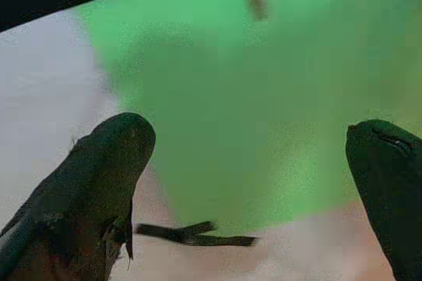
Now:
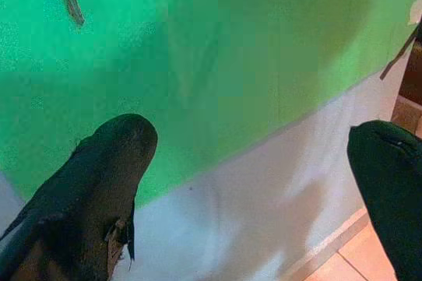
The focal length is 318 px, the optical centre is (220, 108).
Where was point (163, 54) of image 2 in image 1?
[343, 63]
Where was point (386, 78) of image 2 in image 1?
out of view
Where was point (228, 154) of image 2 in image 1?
hidden
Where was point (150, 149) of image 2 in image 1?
on the gripper
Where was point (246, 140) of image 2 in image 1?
hidden
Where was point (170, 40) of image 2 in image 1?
[355, 48]
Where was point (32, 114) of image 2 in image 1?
[188, 110]
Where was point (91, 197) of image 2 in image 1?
on the gripper
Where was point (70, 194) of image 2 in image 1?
on the gripper
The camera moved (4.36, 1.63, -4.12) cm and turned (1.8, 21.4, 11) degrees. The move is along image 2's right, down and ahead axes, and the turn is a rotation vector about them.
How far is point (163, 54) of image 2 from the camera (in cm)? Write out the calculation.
Match in image 1: (343, 63)
Lens distortion: small
Without the rotation = (343, 63) rotated by (-1.8, -21.4, -11) degrees = (210, 66)
Parallax in x = 210 - 163 = 47 px
Pixels from centre = 210 - 220 = -10 px
Depth = (focal length × move right - pixels from centre × move ahead) / parallax = (318 × 4.36 - (-10) × (-4.12)) / 47 = (1386.48 - 41.2) / 47 = 1345.28 / 47 = 28.6 cm
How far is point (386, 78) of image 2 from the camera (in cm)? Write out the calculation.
Match in image 1: out of view, so can't triangulate
Depth ≈ 57.3 cm
